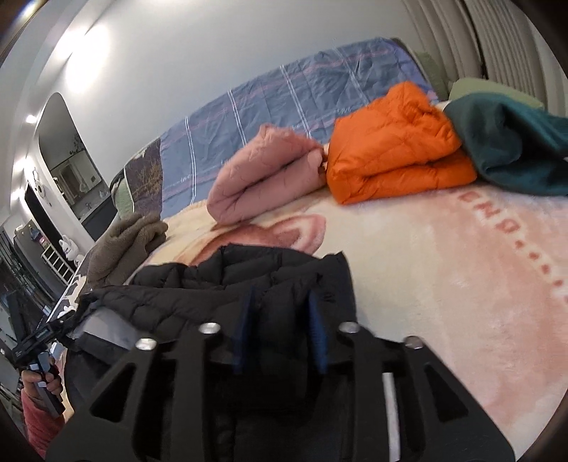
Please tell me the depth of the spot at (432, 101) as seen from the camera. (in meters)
0.687m

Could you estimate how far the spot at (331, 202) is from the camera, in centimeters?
30.0cm

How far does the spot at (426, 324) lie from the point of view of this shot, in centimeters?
12.2cm

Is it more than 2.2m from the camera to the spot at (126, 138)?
no

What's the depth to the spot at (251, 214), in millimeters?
375mm

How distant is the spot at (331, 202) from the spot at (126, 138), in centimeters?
176.4cm

